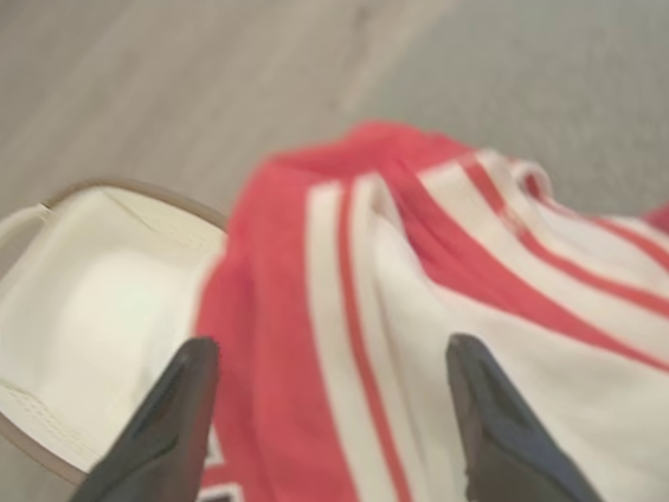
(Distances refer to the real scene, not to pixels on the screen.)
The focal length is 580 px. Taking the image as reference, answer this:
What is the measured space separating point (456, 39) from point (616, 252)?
0.453 ft

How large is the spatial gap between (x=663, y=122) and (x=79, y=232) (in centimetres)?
54.5

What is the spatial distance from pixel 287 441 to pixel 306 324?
24 mm

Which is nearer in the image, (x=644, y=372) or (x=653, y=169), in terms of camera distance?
(x=644, y=372)

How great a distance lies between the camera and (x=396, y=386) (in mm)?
112

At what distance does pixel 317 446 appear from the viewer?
11.1 cm

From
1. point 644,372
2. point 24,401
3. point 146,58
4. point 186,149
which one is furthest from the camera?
point 146,58

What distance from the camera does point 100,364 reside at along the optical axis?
547 millimetres

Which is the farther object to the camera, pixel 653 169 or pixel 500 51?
pixel 500 51

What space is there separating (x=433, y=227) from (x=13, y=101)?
102.2 centimetres

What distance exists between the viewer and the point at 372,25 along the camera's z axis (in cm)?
82.0

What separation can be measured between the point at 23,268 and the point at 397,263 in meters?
0.555

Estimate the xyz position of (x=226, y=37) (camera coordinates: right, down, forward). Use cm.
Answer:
(-16.1, -31.7, 89.2)

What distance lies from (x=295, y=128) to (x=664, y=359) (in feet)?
2.246

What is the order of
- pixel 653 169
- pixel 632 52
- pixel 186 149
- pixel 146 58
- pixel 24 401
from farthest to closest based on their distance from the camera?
pixel 146 58 > pixel 186 149 > pixel 24 401 > pixel 632 52 > pixel 653 169

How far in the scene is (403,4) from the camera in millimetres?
825

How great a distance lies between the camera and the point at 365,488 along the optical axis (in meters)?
0.106

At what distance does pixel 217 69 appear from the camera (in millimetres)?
859

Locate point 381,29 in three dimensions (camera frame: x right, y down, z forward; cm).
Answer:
(6.4, -29.8, 81.1)

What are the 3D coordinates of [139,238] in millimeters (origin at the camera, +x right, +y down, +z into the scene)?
(-202, -12, 600)

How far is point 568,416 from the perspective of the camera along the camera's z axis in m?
0.106

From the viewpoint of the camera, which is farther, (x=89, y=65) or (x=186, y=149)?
(x=89, y=65)

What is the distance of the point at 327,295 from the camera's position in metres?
0.117
